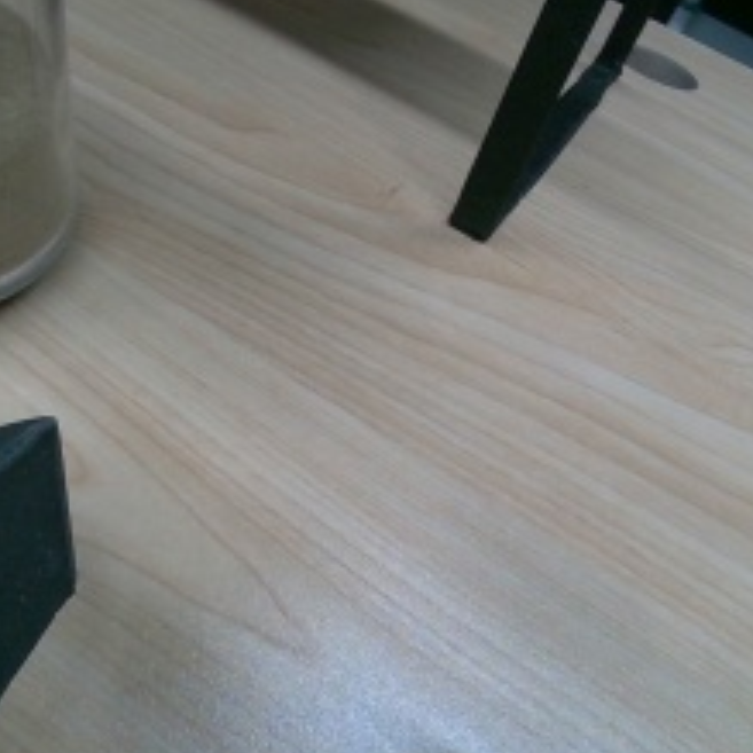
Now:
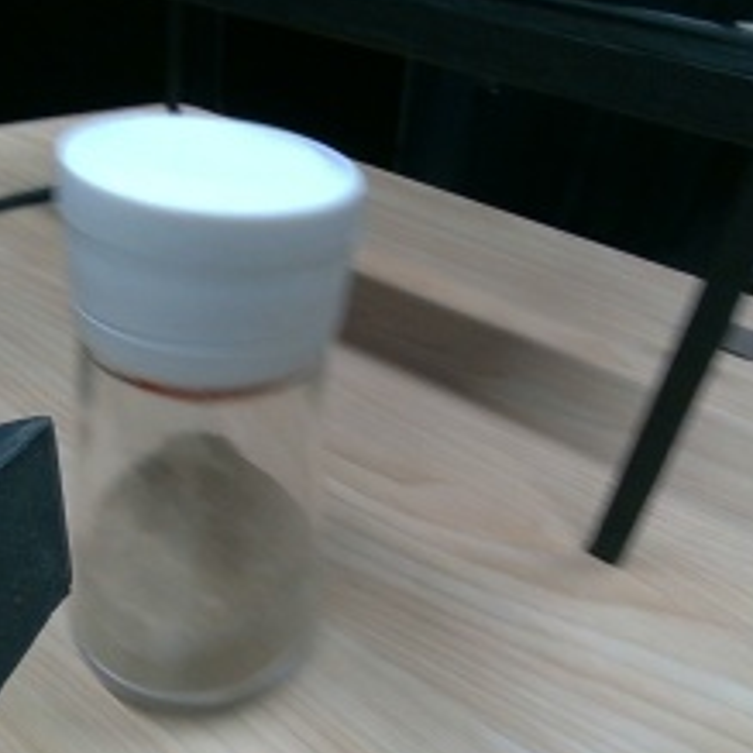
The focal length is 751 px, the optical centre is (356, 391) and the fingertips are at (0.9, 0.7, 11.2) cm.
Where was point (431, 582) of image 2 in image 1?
[250, 231]
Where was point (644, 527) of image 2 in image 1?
[516, 209]
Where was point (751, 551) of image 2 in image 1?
[634, 249]
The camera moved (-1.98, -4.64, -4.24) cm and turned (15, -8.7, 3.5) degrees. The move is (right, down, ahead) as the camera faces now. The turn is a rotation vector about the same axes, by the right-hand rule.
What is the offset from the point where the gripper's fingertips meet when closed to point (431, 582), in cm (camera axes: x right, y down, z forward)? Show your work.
In image 1: (250, 231)
Lens distortion: small
Without the rotation = (250, 231) rotated by (-15, 8.7, -3.5) degrees = (363, 434)
Shift in y = 434 - 582 = -148 px
Pixels from centre = 434 - 391 = 43 px
Depth = (focal length * move down - pixels from centre * move ahead) / shift = (751 * (-4.64) - 43 * (-4.24)) / (-148) = (-3484.64 - (-182.32)) / (-148) = -3302.32 / (-148) = 22.3 cm
Right of the camera = (x - centre x) * depth / focal length = (431 - 356) * 22.3 / 751 = 2.2 cm
Down from the camera = (y - centre y) * depth / focal length = (582 - 391) * 22.3 / 751 = 5.7 cm
From the fingertips = (right, down, depth) - fingertips = (2.2, 5.7, 22.3) - (0.9, 0.7, 11.2) = (1.3, 5.0, 11.1) cm
Between the fingers? no
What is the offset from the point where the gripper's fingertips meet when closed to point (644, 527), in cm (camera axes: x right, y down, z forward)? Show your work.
In image 1: (516, 209)
Lens distortion: small
Without the rotation = (516, 209) rotated by (-15, 8.7, -3.5) degrees = (628, 393)
Shift in y = 393 - 527 = -134 px
Pixels from centre = 393 - 391 = 2 px
Depth = (focal length * move down - pixels from centre * move ahead) / shift = (751 * (-4.64) - 2 * (-4.24)) / (-134) = (-3484.64 - (-8.48)) / (-134) = -3476.16 / (-134) = 25.9 cm
Right of the camera = (x - centre x) * depth / focal length = (644 - 356) * 25.9 / 751 = 9.9 cm
Down from the camera = (y - centre y) * depth / focal length = (527 - 391) * 25.9 / 751 = 4.7 cm
From the fingertips = (right, down, depth) - fingertips = (9.9, 4.7, 25.9) - (0.9, 0.7, 11.2) = (9.0, 4.0, 14.7) cm
Between the fingers? no
